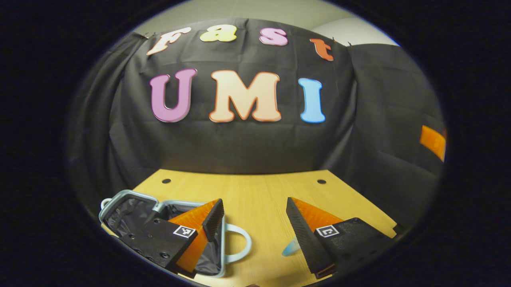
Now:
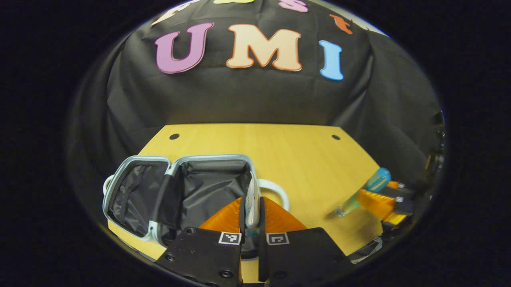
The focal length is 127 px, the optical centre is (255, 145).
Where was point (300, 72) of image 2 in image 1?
[280, 121]
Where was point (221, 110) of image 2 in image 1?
[208, 161]
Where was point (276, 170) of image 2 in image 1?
[251, 220]
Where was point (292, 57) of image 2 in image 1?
[271, 105]
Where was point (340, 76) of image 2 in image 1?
[322, 117]
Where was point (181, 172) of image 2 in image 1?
[167, 210]
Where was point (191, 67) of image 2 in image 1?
[180, 119]
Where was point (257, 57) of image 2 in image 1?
[237, 109]
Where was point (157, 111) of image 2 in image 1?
[153, 154]
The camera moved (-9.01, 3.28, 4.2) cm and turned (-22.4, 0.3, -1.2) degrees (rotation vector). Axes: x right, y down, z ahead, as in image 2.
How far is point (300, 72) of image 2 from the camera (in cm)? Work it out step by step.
Match in image 1: (280, 121)
Lens distortion: too large to triangulate
Depth ≈ 50.2 cm
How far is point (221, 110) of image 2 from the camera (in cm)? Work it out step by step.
Match in image 1: (208, 161)
Lens distortion: too large to triangulate
Depth ≈ 61.3 cm
